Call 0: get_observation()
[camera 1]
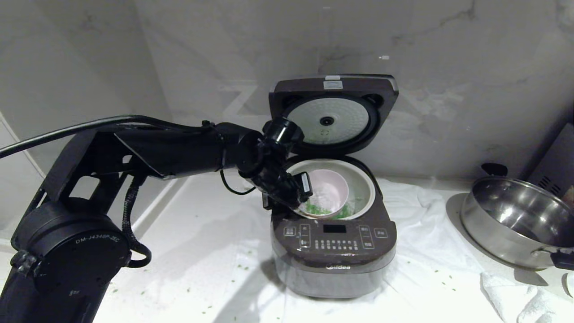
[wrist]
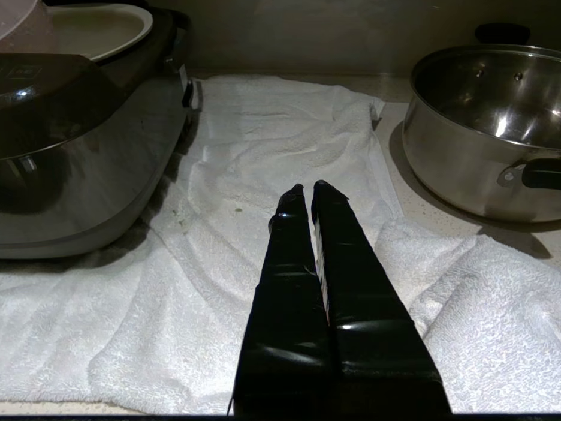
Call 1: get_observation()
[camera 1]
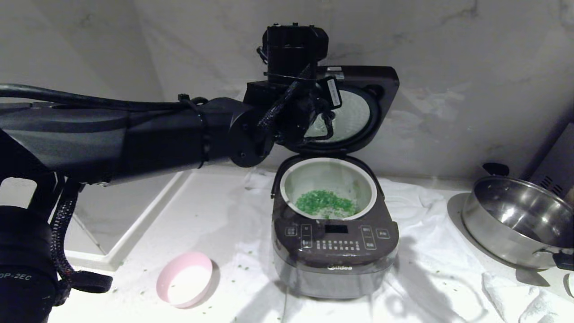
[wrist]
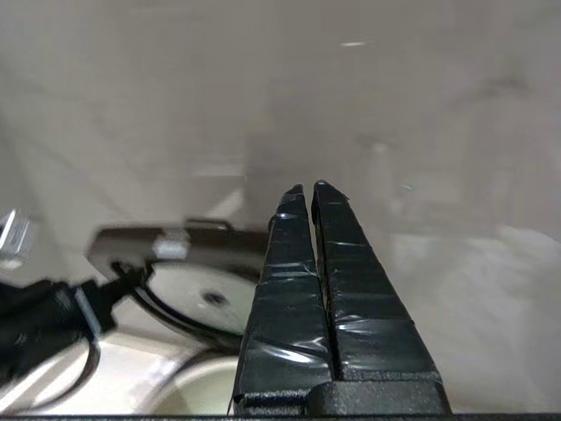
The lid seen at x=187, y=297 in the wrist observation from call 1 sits 50.8 cm from the camera.
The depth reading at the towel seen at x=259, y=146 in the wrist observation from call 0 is 51.7 cm.
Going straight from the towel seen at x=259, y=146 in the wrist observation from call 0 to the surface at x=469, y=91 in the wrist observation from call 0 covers 29.8 cm.
